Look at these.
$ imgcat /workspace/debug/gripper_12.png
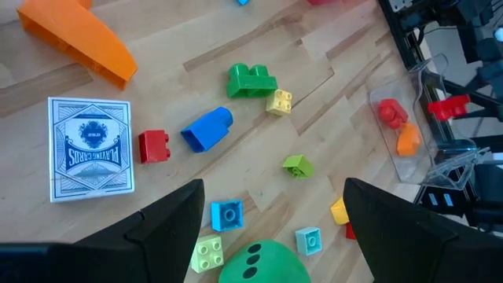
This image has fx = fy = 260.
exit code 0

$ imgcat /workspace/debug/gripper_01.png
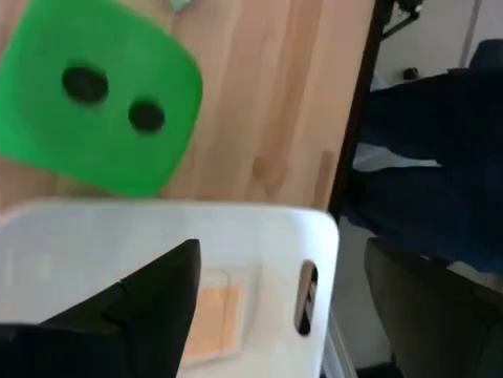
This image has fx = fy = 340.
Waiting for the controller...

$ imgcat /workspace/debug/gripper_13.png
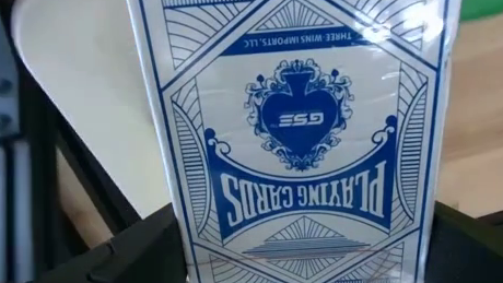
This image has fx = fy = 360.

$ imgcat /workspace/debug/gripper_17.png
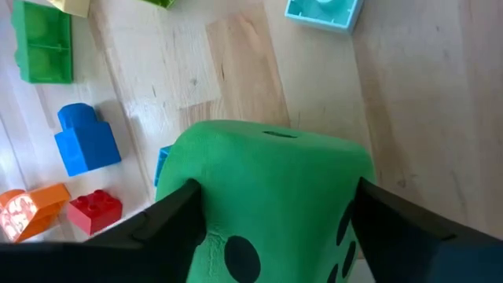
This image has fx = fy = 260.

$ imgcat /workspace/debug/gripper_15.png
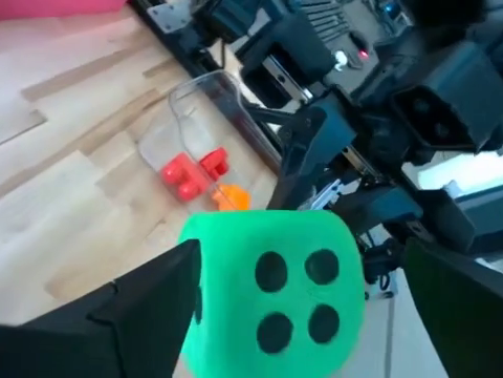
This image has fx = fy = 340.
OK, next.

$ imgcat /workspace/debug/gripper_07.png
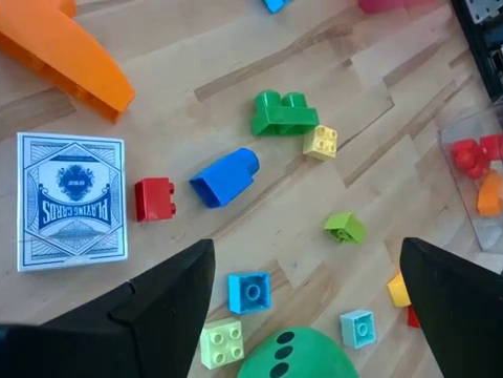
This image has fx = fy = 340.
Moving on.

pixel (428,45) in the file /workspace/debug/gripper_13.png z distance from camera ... 0.069 metres.
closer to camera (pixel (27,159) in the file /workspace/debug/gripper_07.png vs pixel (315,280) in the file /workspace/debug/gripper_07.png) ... Pixel (27,159) in the file /workspace/debug/gripper_07.png.
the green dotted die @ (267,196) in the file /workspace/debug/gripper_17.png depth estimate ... 0.075 metres.
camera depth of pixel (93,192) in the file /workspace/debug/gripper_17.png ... 0.230 metres.
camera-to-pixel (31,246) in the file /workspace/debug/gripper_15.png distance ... 0.349 metres.
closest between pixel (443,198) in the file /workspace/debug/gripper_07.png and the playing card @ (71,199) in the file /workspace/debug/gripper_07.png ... The playing card @ (71,199) in the file /workspace/debug/gripper_07.png.
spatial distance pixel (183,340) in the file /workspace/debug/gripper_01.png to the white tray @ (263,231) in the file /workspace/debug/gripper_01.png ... 0.175 metres.
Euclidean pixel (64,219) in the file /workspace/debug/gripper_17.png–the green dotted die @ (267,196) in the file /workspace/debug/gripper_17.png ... 0.292 metres.
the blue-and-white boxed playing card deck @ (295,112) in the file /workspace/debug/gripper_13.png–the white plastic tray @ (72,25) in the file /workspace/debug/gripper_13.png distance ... 0.115 metres.
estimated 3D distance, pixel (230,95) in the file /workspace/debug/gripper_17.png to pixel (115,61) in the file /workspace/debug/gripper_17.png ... 0.098 metres.
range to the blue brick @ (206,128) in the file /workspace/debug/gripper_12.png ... 0.285 metres.
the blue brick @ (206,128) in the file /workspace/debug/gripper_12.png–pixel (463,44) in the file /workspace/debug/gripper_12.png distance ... 1.064 metres.
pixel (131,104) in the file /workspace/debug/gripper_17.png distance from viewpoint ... 0.193 metres.
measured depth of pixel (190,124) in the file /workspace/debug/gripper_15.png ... 0.583 metres.
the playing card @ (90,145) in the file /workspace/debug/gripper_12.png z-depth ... 0.231 metres.
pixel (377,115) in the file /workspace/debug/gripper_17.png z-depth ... 0.129 metres.
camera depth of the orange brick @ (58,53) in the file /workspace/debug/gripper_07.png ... 0.241 metres.
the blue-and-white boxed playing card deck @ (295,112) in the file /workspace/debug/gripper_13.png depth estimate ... 0.077 metres.
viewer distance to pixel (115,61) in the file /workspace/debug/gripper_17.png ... 0.189 metres.
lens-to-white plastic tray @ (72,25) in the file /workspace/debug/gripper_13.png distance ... 0.147 metres.
